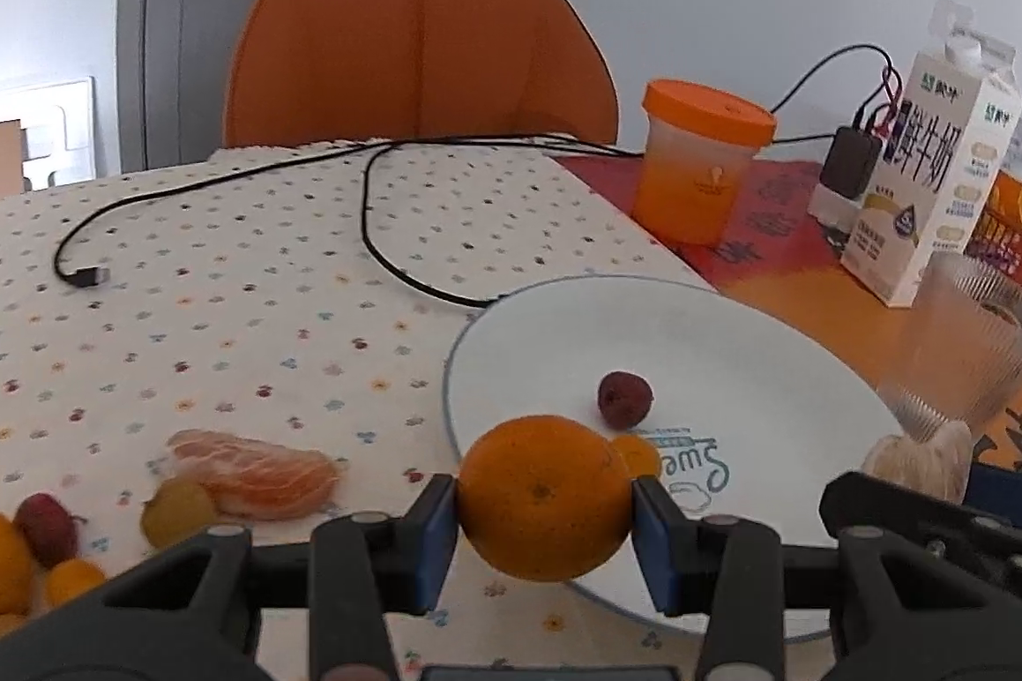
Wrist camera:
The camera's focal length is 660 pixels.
(1) Is the milk carton or the dark red fruit at (622,396) the nearer one?
Solution: The dark red fruit.
(2) For my lab report, what is the width of the round brown-yellow fruit at (544,487) in m?
Solution: 0.037 m.
(3) From the milk carton at (960,109), how far is the dark red fruit at (622,396) in m?
Solution: 0.349 m.
(4) Quick one: the orange cup or the round brown-yellow fruit at (544,487), which is farther out from the camera?
Solution: The orange cup.
(5) In three-dimensional space, how far apart are the orange cup at (705,133) and the round brown-yellow fruit at (544,487) in m?
Solution: 0.366 m.
